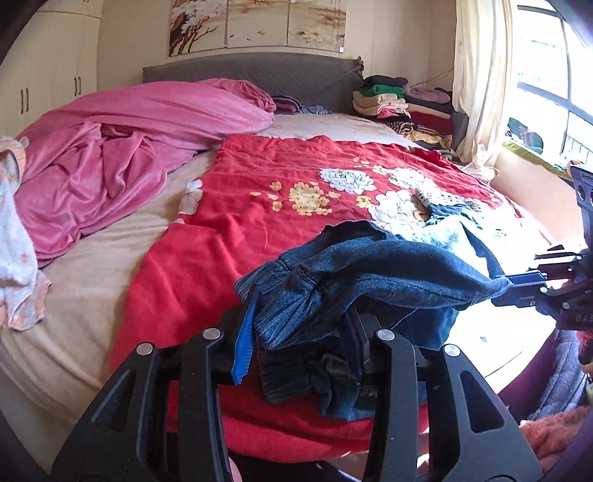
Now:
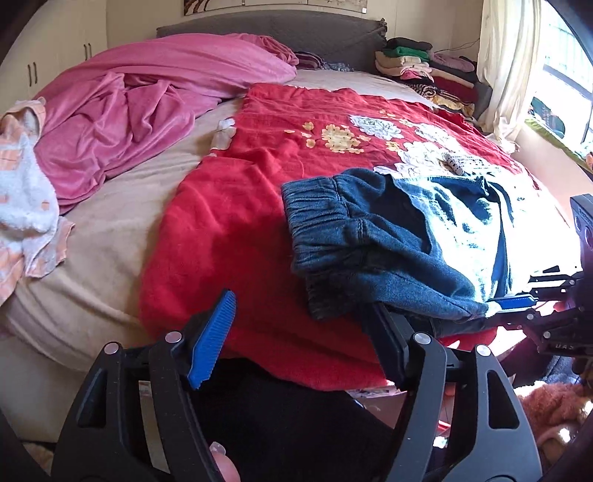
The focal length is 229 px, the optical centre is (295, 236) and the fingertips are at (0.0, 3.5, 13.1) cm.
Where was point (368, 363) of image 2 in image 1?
[329, 438]
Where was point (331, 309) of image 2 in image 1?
[287, 393]
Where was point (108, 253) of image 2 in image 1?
[81, 321]
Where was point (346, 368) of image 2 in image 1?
[307, 444]
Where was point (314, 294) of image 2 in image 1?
[268, 381]
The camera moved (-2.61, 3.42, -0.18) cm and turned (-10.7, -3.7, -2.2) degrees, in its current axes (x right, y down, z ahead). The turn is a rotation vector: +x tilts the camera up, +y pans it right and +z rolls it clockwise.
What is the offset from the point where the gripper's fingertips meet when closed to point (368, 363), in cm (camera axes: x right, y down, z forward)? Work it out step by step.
Match in image 1: (329, 438)
Lens distortion: too large to triangulate
Estimated depth ≈ 14.6 cm
Right of the camera ≈ 5.4 cm
Down from the camera ≈ 9.4 cm
Offset = (right, down, depth) - fingertips = (5.4, 9.4, 14.6) - (0.0, 3.5, 13.1) = (5.4, 5.9, 1.5) cm
Is that point where the fingertips would close? no
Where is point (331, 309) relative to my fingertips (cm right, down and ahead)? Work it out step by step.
Match in image 1: (287, 393)
Lens distortion: too large to triangulate
Estimated depth ≈ 13.5 cm
Right of the camera ≈ 2.2 cm
Down from the camera ≈ 4.5 cm
Offset = (right, down, depth) - fingertips = (2.2, 4.5, 13.5) - (0.0, 3.5, 13.1) = (2.2, 1.0, 0.4) cm
Is that point where the fingertips would close? maybe
